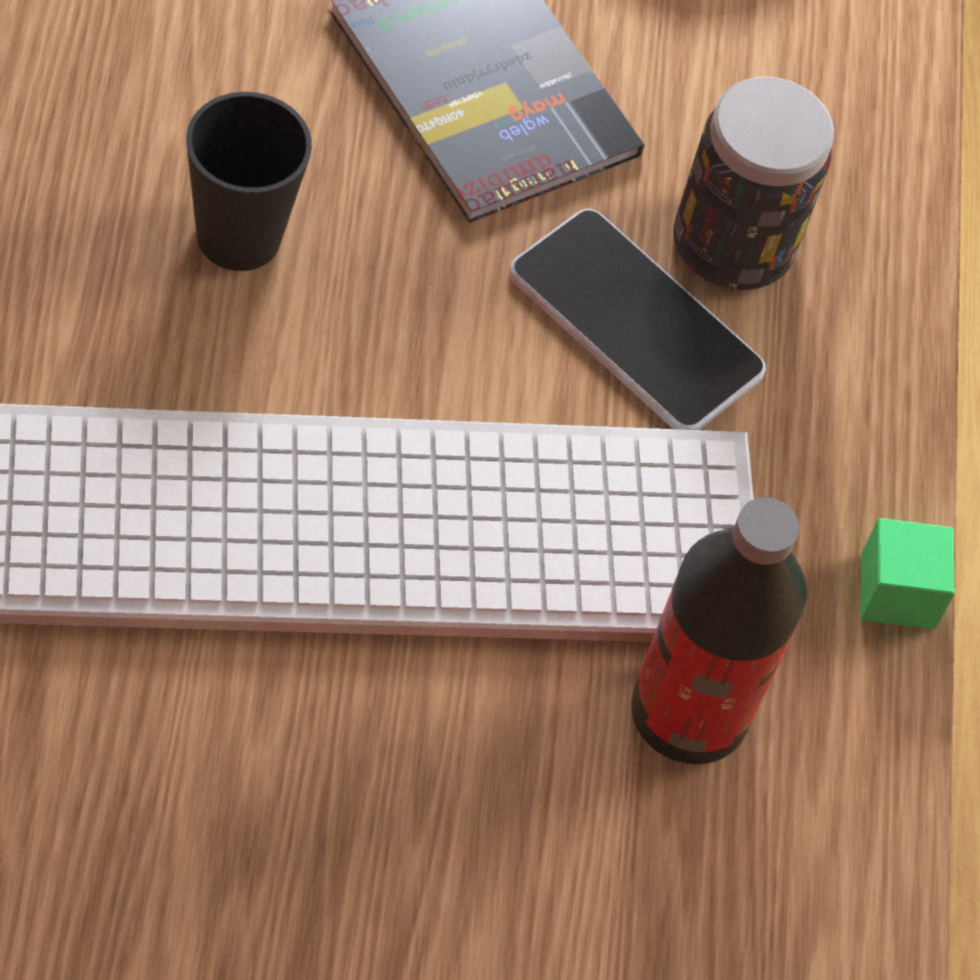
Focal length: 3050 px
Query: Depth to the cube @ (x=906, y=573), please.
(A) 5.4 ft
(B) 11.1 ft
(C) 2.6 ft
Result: A
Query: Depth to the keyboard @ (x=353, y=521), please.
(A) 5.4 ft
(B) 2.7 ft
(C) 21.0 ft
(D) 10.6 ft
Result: A
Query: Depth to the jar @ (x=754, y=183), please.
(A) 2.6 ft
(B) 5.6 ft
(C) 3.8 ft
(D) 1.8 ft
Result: B
